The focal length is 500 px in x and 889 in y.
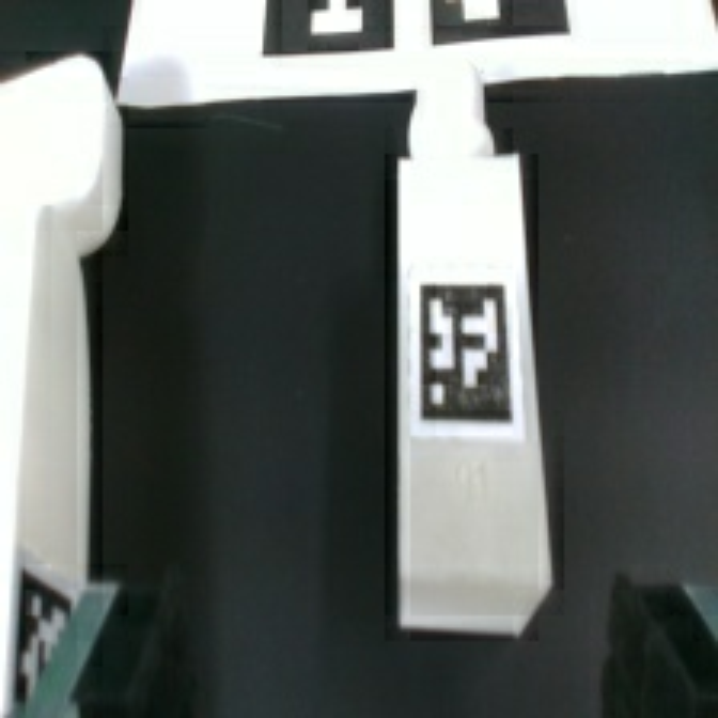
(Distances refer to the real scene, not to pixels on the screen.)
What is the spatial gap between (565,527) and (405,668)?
47 millimetres

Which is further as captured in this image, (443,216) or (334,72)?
(334,72)

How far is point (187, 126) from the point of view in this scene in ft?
0.59

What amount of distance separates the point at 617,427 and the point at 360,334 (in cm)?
7.3

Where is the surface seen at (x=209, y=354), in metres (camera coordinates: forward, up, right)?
(0.155, 0.000, -0.047)

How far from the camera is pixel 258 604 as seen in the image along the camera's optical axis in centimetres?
13.4

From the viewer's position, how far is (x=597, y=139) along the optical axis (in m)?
0.17

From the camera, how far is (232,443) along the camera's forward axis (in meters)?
0.15

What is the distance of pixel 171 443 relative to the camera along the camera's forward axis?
0.485 ft

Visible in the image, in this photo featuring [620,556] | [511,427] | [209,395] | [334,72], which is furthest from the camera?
[334,72]

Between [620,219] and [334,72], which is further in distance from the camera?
[334,72]

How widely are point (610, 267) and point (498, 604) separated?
0.08m

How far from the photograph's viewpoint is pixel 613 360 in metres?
0.14

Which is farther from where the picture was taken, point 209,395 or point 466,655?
point 209,395

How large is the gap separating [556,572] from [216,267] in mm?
113

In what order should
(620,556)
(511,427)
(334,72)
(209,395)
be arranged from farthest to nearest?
(334,72)
(209,395)
(620,556)
(511,427)

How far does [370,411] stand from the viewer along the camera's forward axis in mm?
146

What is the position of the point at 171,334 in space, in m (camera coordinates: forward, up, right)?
(0.158, 0.003, -0.060)

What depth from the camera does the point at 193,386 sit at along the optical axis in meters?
0.15

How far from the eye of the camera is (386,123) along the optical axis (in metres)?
0.17

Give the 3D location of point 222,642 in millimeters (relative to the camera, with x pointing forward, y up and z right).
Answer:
(132, -42, -37)

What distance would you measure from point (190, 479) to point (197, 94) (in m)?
0.08

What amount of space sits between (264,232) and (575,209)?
0.10m
